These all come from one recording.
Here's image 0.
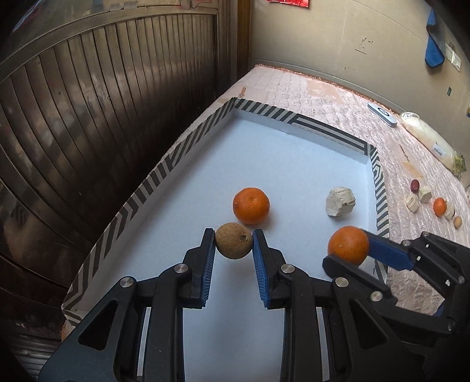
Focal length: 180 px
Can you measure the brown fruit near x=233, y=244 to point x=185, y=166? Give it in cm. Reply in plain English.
12.0cm or so.
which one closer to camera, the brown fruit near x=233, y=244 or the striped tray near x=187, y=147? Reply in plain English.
The brown fruit is closer to the camera.
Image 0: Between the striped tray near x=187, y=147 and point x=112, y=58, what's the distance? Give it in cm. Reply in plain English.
Looks like 20.2cm.
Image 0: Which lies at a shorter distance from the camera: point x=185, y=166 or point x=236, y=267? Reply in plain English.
Point x=236, y=267, I think.
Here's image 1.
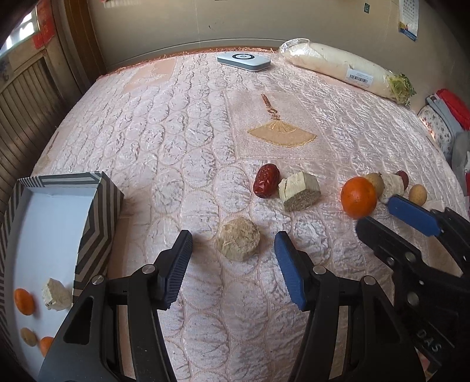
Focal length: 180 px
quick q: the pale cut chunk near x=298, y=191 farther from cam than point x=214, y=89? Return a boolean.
False
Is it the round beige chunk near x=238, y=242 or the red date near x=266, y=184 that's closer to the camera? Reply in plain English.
The nearer one is the round beige chunk.
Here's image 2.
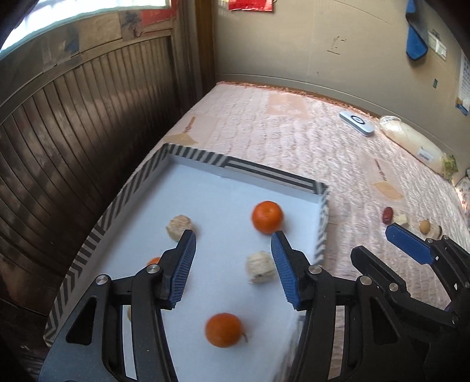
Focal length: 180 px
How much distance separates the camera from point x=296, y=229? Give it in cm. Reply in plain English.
That's 19.3cm.
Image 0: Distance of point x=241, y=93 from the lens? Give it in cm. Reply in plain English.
Approximately 33.9cm.
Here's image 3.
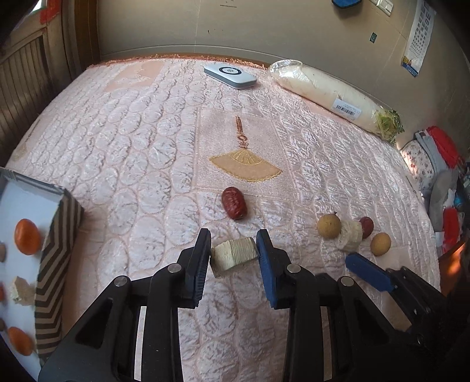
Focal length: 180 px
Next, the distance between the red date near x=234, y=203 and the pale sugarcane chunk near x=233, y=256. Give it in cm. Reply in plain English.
It comes to 5.6cm.
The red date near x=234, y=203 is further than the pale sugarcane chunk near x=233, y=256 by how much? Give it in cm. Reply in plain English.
My estimate is 4.9cm.
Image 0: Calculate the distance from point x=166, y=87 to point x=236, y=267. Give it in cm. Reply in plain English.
That's roughly 37.3cm.
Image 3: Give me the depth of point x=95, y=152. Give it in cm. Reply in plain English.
Point x=95, y=152 sits about 16.2cm away.
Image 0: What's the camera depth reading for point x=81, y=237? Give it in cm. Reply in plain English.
Around 20.7cm.
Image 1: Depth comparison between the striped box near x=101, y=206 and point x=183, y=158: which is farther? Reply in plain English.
Point x=183, y=158 lies farther out.
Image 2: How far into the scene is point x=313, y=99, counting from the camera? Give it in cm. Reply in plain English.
About 43.5cm from the camera.
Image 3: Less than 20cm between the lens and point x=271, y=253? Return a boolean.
True
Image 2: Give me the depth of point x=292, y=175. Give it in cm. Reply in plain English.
I'd estimate 20.0cm.
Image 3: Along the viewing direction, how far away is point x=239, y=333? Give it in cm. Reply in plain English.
10.3cm.
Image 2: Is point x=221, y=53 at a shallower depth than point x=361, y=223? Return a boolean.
False
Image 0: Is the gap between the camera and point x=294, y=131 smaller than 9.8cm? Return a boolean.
False
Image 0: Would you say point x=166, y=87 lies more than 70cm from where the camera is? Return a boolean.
False
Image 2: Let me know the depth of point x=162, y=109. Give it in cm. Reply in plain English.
Estimated at 46.7cm.
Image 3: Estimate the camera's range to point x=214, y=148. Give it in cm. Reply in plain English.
19.3cm.
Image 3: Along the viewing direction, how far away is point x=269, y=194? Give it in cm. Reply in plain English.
It's about 17.3cm away.
